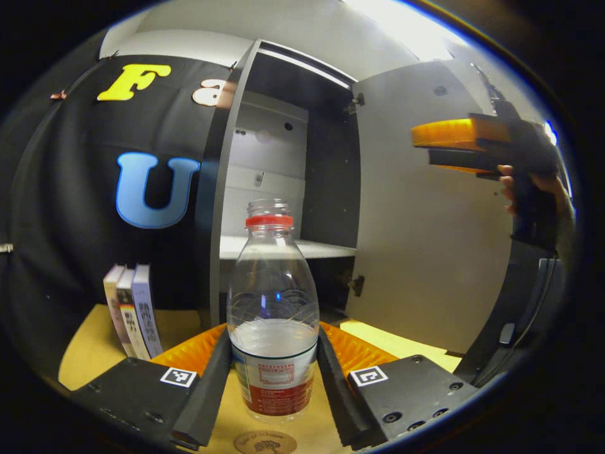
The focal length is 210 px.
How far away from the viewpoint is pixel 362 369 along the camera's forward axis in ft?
0.224

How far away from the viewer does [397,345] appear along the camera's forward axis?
50.4 cm

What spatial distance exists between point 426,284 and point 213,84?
3.759 feet

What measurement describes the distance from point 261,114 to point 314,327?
0.746 m

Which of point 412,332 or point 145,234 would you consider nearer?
point 412,332

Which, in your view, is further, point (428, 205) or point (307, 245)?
point (307, 245)

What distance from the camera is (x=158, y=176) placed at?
0.550 meters

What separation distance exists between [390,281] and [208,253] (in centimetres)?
37.7

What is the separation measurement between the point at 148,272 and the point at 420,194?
2.000ft

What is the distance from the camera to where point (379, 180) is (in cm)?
45.3

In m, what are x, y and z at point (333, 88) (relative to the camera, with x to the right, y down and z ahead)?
(0.122, -0.506, 0.506)

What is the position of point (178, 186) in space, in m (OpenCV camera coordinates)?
(-0.433, -0.166, 0.601)

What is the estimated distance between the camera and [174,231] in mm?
601

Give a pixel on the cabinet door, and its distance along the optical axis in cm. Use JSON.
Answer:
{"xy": [431, 239], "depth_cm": 34.2}

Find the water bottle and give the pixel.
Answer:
(273,315)

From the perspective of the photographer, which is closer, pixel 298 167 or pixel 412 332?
pixel 412 332

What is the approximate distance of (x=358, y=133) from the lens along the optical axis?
497 millimetres

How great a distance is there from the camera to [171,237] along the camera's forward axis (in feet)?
1.949

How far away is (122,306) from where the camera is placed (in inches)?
8.95

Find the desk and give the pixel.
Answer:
[84, 353]

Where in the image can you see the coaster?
[265,442]
